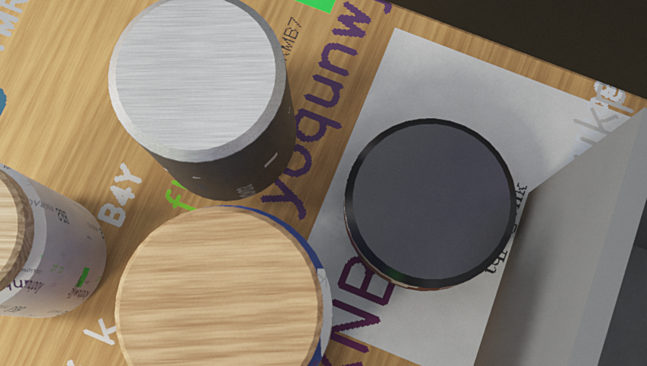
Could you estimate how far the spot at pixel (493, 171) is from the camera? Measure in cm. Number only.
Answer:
41.5
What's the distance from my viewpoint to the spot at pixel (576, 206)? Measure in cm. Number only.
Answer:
32.9
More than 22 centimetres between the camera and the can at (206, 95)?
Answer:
Yes.
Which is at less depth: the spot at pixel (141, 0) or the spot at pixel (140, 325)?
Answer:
spot at pixel (140, 325)
